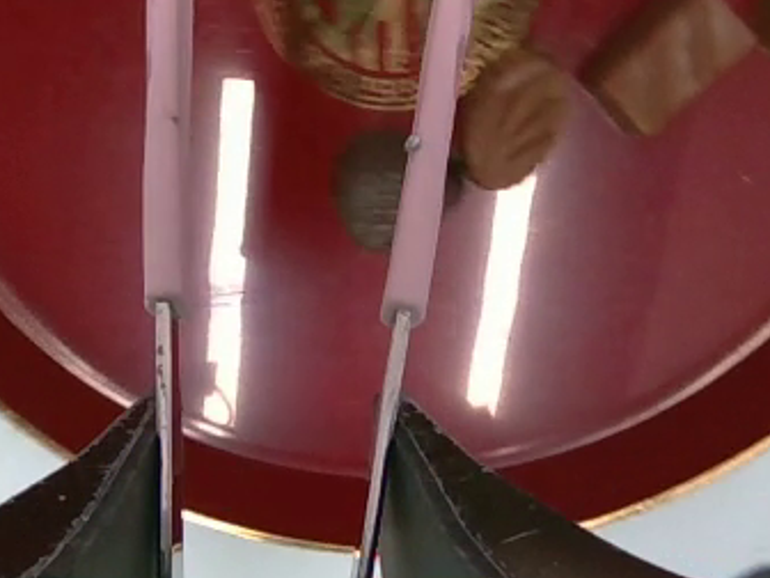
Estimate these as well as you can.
**A person stands in front of the camera, facing it. Which of their hands, left or right, is farther from the brown chunk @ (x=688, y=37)?**
right

**Relative to the brown chunk, is a rightward gripper move in the camera view a move away from or toward it?**
toward

